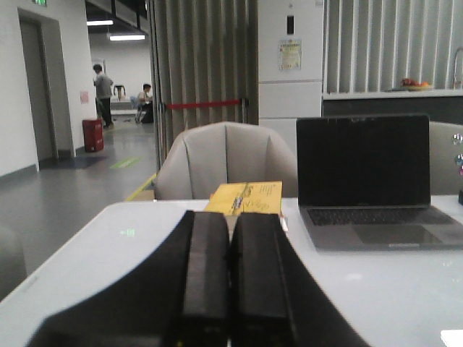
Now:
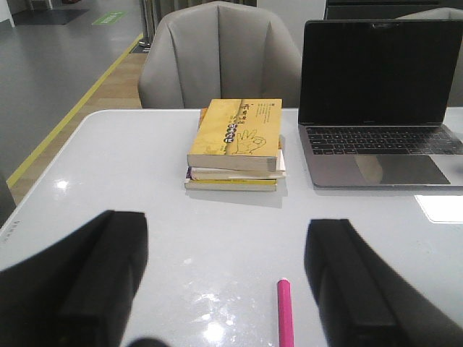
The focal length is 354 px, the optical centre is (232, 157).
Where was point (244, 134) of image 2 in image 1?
[250, 203]
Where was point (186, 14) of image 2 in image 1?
[198, 131]
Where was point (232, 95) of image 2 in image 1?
hidden
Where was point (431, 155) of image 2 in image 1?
[423, 225]
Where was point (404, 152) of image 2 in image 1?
[397, 223]
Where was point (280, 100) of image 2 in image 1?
[280, 182]
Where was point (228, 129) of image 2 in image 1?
[235, 200]
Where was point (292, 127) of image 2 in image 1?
[294, 210]
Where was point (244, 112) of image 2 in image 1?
[249, 190]
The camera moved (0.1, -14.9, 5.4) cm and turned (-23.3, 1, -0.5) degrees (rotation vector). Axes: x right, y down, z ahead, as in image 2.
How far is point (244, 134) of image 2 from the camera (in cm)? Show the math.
Same point in image 1: (250, 203)
Lens distortion: small
Corrected for the turn = (250, 203) rotated by (23.3, -1, 0.5) degrees = (244, 56)
Disparity in y = 56 - 134 = -78 px
Pixels from centre = 56 - 157 = -101 px
Depth = (focal length * move down - pixels from centre * move ahead) / disparity = (354 * (-14.9) - (-101) * 5.4) / (-78) = (-5274.6 - (-545.4)) / (-78) = -4729.2 / (-78) = 60.6 cm
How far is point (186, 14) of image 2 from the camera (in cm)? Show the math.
Same point in image 1: (198, 131)
Lens distortion: small
Corrected for the turn = (198, 131) rotated by (23.3, -1, 0.5) degrees = (188, -28)
Disparity in y = -28 - 14 = -42 px
Pixels from centre = -28 - 157 = -185 px
Depth = (focal length * move down - pixels from centre * move ahead) / disparity = (354 * (-14.9) - (-185) * 5.4) / (-42) = (-5274.6 - (-999)) / (-42) = -4275.6 / (-42) = 101.8 cm
